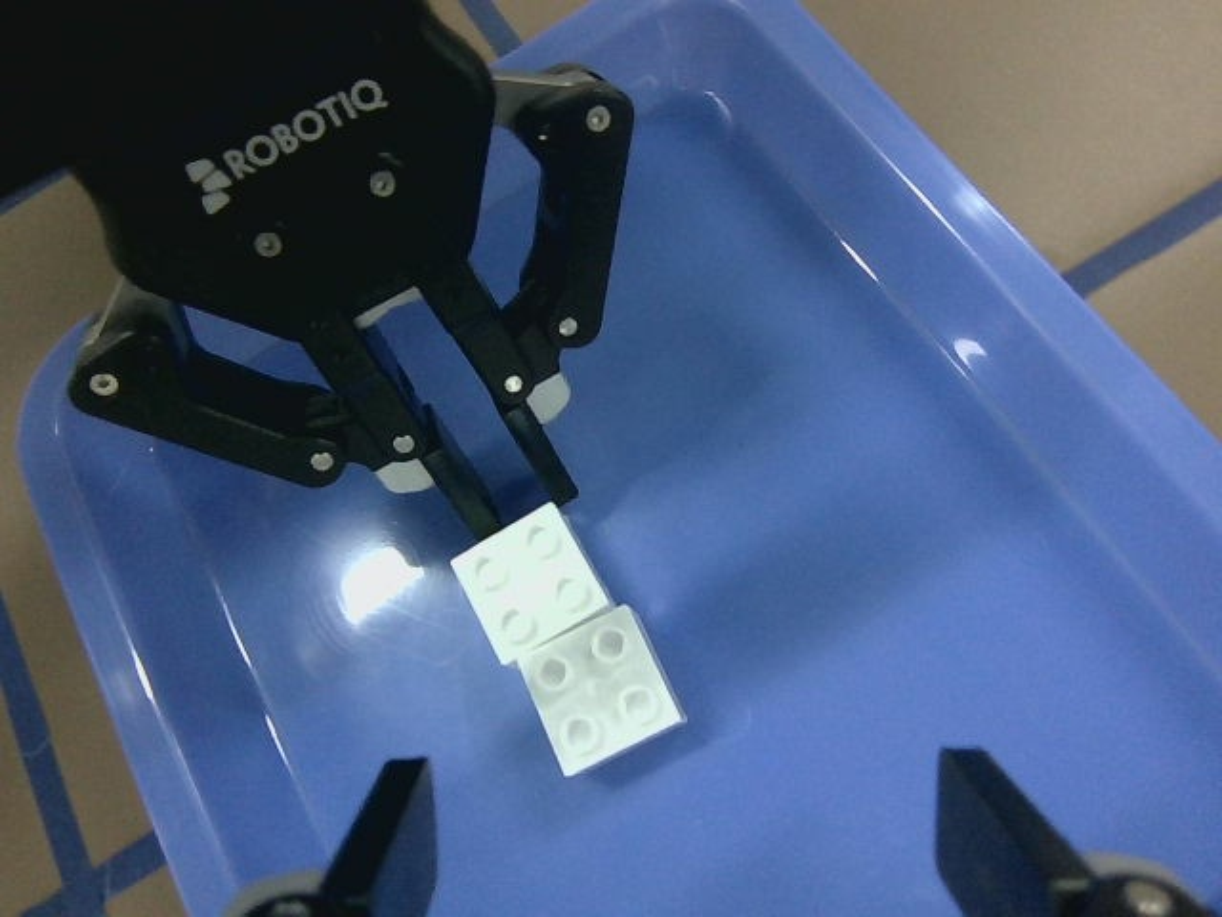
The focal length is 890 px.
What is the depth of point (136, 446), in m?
0.276
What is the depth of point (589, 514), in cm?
25.2
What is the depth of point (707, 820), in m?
0.224
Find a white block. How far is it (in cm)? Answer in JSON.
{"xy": [596, 682], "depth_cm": 21.8}
